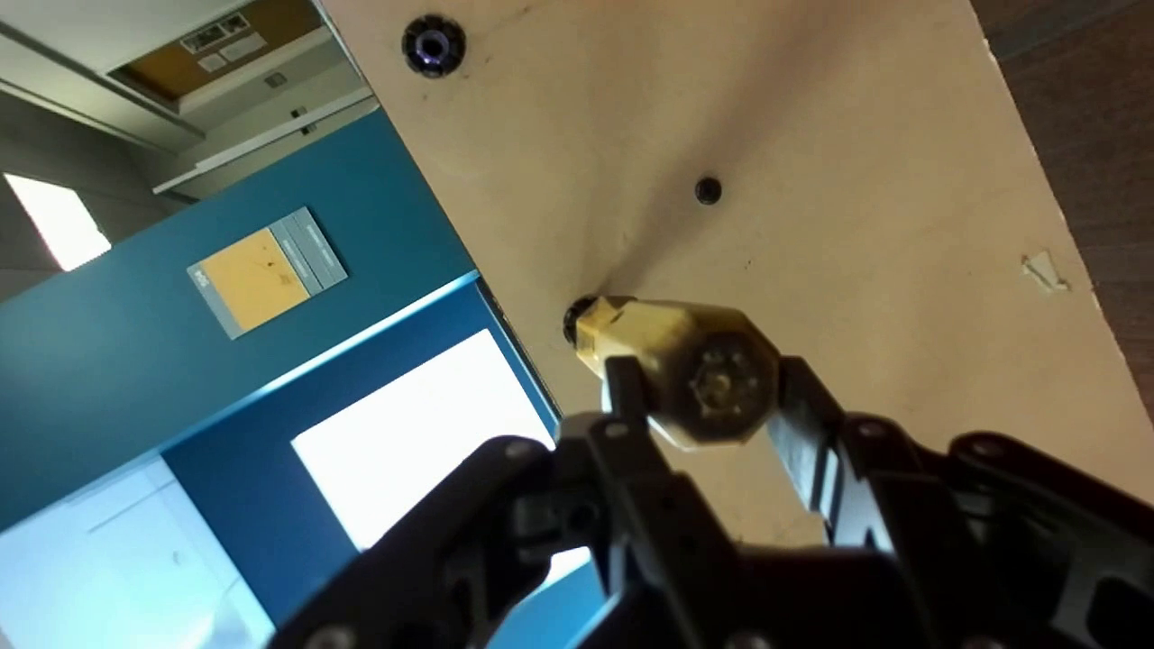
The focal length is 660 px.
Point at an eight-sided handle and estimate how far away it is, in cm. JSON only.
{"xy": [667, 334], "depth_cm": 15.8}
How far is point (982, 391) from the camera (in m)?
0.362
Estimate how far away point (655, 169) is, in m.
0.322
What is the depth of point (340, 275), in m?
1.791
